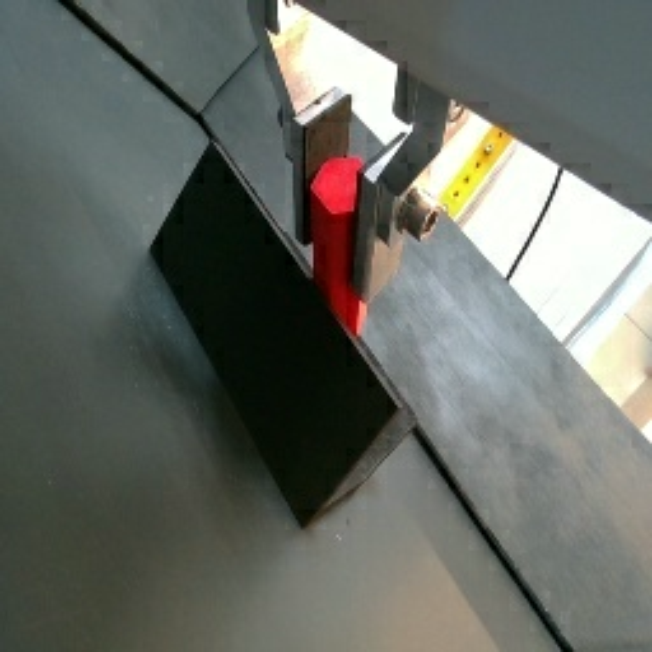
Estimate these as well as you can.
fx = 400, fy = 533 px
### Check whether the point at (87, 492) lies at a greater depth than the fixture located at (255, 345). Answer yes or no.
No.

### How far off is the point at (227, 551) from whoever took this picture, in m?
0.110 m.

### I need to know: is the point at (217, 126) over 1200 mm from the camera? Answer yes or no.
No.

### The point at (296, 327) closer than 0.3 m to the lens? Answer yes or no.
Yes.

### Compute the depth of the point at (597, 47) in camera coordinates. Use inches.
2.1 in.

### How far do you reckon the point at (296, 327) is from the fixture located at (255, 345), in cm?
1.9 cm.

